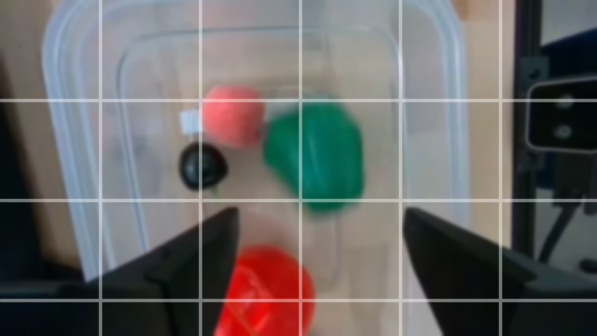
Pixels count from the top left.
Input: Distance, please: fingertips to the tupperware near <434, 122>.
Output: approximately 13.7 centimeters
